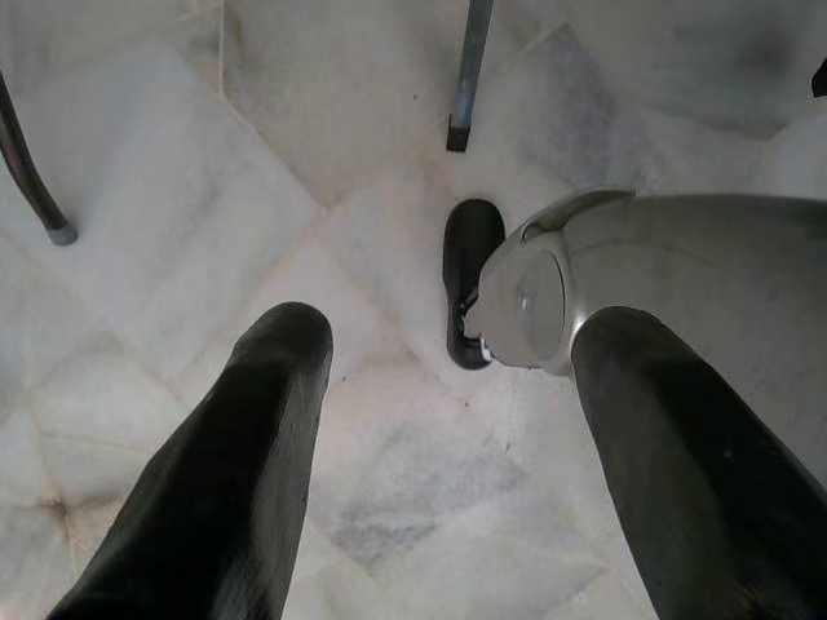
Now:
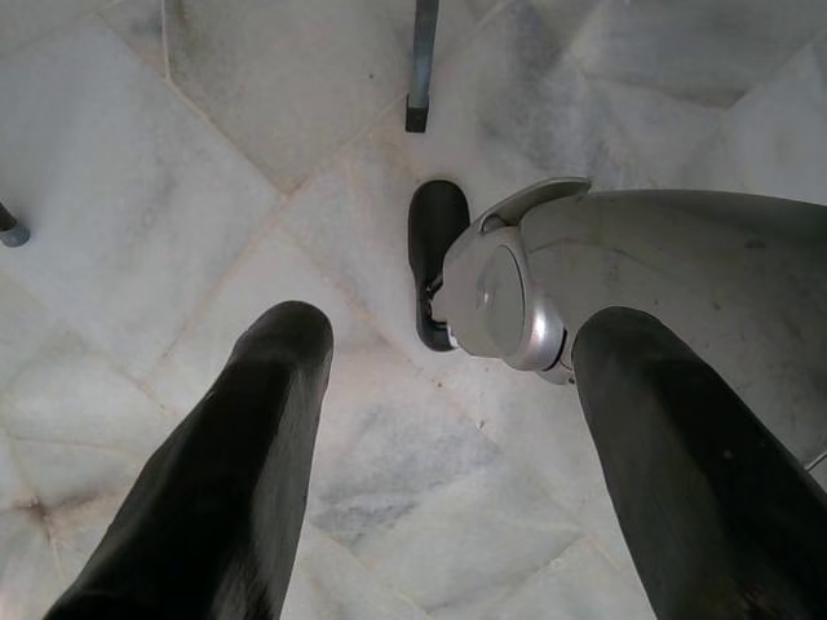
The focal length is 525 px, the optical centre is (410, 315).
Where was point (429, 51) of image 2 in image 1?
[475, 72]
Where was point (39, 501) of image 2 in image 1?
[61, 500]
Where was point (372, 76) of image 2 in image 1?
[416, 97]
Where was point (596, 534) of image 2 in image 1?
[621, 569]
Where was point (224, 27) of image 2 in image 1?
[277, 46]
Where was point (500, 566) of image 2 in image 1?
[520, 597]
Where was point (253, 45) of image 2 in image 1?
[304, 64]
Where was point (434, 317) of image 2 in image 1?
[467, 333]
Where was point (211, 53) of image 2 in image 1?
[263, 70]
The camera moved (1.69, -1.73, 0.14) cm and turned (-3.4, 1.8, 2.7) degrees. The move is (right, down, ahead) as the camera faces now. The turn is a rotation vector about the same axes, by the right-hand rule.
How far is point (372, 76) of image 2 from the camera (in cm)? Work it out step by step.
In image 1: (416, 97)
Lens distortion: small
With the camera's turn undone = (416, 97) rotated by (3.4, -1.8, -2.7) degrees = (388, 60)
Parallax in x = 388 - 372 = 16 px
Pixels from centre = 388 - 410 = -22 px
Depth = (focal length × move right - pixels from centre × move ahead) / parallax = (525 × 1.69 - (-22) × 0.14) / 16 = (887.25 - (-3.08)) / 16 = 890.33 / 16 = 55.6 cm
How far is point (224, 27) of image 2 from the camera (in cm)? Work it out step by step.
In image 1: (277, 46)
Lens distortion: small
With the camera's turn undone = (277, 46) rotated by (3.4, -1.8, -2.7) degrees = (241, 10)
Parallax in x = 241 - 224 = 17 px
Pixels from centre = 241 - 410 = -169 px
Depth = (focal length × move right - pixels from centre × move ahead) / parallax = (525 × 1.69 - (-169) × 0.14) / 17 = (887.25 - (-23.66)) / 17 = 910.91 / 17 = 53.6 cm
